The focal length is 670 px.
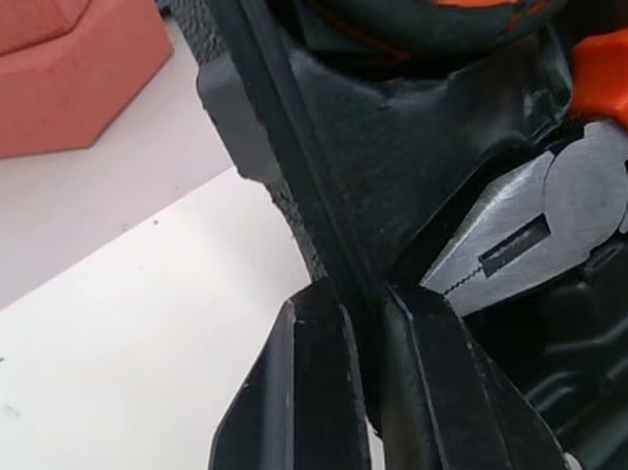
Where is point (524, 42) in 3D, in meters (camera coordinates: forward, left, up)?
(0.113, -0.035, 0.032)

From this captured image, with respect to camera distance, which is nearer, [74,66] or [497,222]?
[497,222]

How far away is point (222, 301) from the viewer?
0.212m

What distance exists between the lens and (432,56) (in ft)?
0.321

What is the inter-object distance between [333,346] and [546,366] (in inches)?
2.59

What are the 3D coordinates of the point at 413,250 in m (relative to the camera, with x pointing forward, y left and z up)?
(0.109, -0.016, -0.003)

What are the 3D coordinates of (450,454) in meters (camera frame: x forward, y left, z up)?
(0.062, -0.013, -0.021)

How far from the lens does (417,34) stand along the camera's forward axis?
9.2 centimetres

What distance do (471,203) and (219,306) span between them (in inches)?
4.56

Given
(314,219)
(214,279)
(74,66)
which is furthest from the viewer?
(74,66)

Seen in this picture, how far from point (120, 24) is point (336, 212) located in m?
0.332

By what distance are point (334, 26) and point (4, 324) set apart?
207 millimetres

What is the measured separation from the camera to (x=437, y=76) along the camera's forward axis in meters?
0.104

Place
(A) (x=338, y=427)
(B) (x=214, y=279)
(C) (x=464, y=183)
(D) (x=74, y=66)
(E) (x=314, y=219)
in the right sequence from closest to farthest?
(A) (x=338, y=427) → (E) (x=314, y=219) → (C) (x=464, y=183) → (B) (x=214, y=279) → (D) (x=74, y=66)

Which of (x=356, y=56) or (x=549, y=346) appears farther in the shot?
(x=549, y=346)

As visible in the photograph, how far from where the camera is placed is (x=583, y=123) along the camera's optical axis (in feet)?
0.391

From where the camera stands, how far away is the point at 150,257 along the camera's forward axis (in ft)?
0.809

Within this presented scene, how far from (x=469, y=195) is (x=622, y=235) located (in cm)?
3.5

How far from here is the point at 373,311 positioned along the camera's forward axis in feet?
0.308

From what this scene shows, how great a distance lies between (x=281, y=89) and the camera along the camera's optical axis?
0.084 meters

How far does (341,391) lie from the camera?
69 mm

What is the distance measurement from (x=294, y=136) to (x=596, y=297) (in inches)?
2.83

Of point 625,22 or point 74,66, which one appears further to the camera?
point 74,66
